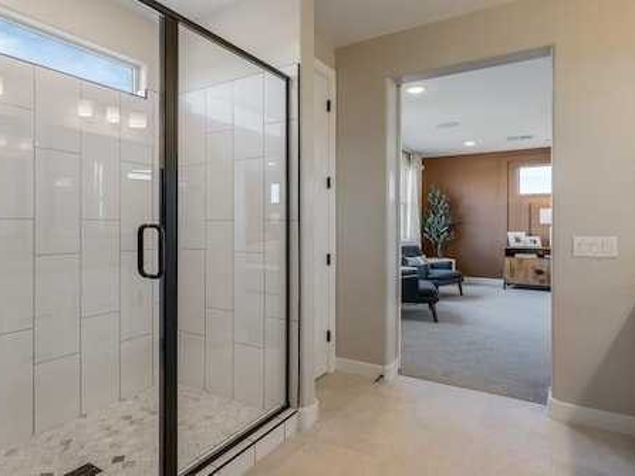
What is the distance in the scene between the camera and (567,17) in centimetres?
247

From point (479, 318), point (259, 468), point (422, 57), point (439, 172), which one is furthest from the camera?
point (439, 172)

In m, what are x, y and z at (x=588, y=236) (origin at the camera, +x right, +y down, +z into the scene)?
(1.57, -0.01, 2.43)

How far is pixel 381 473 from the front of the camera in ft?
6.32

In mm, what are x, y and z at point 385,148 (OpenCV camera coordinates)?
(507, -675, 3080)

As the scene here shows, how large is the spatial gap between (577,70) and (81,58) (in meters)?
2.90

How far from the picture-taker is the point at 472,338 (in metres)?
4.22

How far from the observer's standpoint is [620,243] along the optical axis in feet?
7.74

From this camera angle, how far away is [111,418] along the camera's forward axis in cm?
236

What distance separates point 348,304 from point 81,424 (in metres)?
1.94

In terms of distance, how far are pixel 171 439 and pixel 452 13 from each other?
3.01 metres

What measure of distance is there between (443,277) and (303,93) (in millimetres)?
4563

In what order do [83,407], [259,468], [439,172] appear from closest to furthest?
[259,468] → [83,407] → [439,172]

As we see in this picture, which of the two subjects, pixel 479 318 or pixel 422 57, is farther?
pixel 479 318

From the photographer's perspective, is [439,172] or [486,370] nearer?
[486,370]

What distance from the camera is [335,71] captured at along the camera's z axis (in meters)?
3.26

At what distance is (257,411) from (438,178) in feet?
23.5

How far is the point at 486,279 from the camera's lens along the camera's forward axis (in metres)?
7.92

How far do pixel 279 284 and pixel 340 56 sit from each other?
1968 mm

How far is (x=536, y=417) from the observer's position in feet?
8.29

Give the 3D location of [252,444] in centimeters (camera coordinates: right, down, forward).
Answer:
(-33, 102, 201)

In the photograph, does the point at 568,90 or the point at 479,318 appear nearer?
the point at 568,90

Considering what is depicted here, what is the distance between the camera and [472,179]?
811 cm
